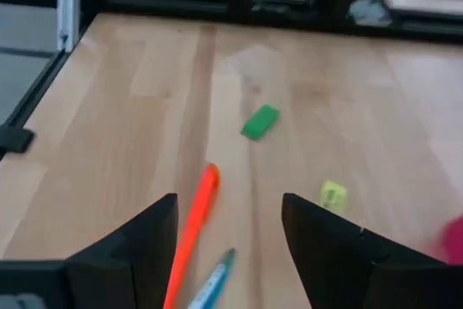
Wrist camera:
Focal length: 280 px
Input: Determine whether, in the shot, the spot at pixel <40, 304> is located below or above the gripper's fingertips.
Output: below
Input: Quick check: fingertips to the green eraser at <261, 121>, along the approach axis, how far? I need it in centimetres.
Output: 19.1
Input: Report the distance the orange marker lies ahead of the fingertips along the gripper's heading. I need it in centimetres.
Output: 11.5
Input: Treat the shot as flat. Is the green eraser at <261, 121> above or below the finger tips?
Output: above
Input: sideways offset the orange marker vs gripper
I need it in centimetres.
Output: 0.7 to the left
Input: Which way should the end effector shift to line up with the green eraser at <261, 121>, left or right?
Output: right
